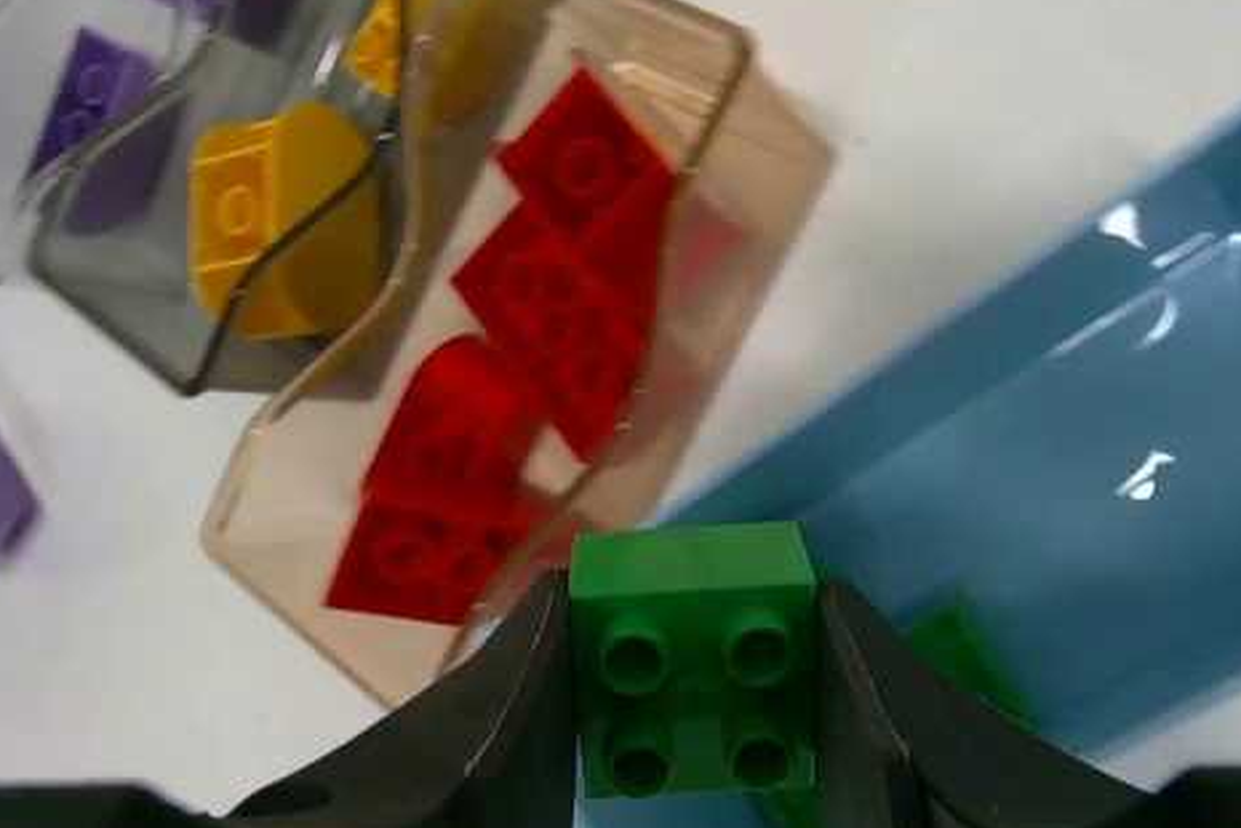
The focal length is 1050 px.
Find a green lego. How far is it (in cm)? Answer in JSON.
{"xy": [695, 679], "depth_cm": 13.5}
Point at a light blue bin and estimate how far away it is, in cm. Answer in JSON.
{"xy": [1180, 466], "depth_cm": 22.1}
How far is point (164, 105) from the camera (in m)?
0.294
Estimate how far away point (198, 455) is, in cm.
34.6
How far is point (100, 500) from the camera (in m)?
0.365
